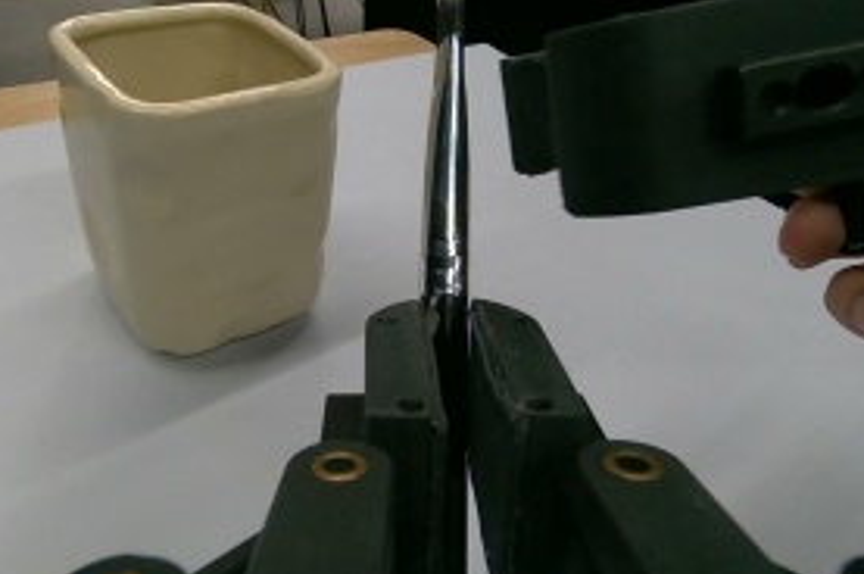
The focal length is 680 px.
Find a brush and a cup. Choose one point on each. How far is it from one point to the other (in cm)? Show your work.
Brush: pixel (444, 148), depth ≈ 9.2 cm
Cup: pixel (191, 166), depth ≈ 20.8 cm
Offset in the image plane ≈ 7.0 cm
Depth offset = 20.8 - 9.2 = 11.6 cm
Straight-line distance = √(offset in the image plane² + depth offset²) = √(7.0² + 11.6²) = 13.5 cm
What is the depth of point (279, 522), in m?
0.062
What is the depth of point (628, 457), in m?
0.072
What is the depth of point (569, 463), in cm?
7.4
